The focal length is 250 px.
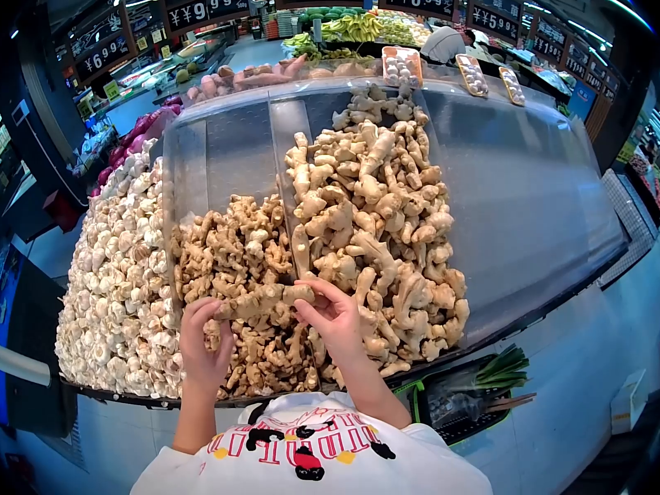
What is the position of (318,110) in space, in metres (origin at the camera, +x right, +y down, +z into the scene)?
(-0.031, -0.378, 0.631)

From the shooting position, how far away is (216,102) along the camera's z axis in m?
0.630

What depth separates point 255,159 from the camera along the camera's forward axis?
0.627 m

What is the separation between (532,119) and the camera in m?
0.715

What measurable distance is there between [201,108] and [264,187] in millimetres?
347

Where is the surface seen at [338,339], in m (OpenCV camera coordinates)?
(0.010, 0.116, 0.307)

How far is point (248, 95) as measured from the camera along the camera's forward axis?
64.1cm

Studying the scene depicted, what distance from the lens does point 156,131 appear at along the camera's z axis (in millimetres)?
637

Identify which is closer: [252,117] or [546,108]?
[252,117]

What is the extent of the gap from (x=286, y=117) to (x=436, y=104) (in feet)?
1.565

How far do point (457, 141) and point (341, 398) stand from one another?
77.9 cm

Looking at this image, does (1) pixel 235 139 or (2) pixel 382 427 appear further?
(1) pixel 235 139

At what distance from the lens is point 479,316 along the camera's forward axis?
2.111 ft

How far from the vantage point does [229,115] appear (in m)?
0.601

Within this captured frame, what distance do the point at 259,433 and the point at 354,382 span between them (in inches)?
6.22

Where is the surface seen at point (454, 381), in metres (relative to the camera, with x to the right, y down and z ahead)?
(0.642, 0.689, 1.062)

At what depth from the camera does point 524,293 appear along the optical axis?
645mm

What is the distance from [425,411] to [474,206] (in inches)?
33.56

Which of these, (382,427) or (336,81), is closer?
(382,427)

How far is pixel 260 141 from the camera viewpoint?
2.061 ft

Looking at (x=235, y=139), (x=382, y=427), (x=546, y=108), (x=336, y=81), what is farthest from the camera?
(x=546, y=108)

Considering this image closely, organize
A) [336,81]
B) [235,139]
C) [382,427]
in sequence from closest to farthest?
1. [382,427]
2. [235,139]
3. [336,81]

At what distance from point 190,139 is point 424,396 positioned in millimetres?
1261
